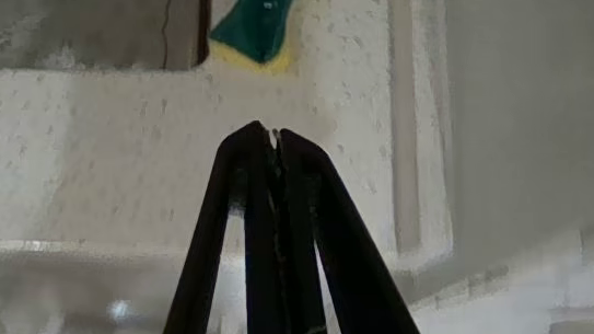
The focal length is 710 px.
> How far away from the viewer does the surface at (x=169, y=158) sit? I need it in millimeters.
Around 389 millimeters.
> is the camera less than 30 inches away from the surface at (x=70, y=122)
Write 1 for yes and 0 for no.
1
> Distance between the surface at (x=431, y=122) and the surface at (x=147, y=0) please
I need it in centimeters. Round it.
Estimated: 34 centimeters.
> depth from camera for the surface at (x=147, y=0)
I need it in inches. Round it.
Maybe 25 inches.
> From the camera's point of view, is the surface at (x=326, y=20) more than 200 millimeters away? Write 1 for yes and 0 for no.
1
